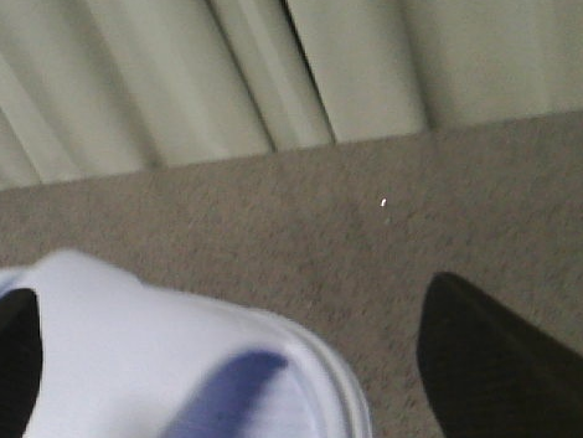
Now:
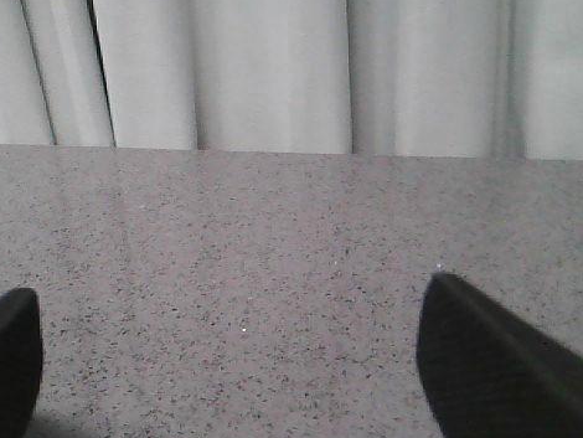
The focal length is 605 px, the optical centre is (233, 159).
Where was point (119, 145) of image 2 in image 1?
[340, 139]
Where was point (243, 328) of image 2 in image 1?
hidden
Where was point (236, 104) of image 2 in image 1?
[467, 69]
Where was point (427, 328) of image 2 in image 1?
on the gripper
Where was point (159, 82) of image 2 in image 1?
[371, 67]
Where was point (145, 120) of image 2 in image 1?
[364, 110]
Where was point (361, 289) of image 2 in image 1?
out of view
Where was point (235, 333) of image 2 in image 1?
hidden
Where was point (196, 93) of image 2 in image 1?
[416, 67]
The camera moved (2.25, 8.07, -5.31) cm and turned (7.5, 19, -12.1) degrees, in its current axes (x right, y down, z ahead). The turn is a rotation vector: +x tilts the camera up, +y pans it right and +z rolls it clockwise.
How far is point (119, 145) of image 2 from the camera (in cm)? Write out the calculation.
In image 1: (340, 139)
Lens distortion: small
With the camera's turn undone = (340, 139) rotated by (-7.5, -19, 12.1) degrees = (132, 220)
Disparity in y = 220 − 145 = 75 px
Pixels from centre = 220 − 159 = 61 px
Depth = (focal length × move down − pixels from centre × move ahead) ÷ disparity = (605 × 8.07 − 61 × (-5.31)) ÷ 75 = (4882.35 − (-323.91)) ÷ 75 = 5206.26 ÷ 75 = 69.4 cm
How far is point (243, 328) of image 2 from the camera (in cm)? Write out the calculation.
In image 1: hidden, so can't triangulate
Depth ≈ 38.9 cm
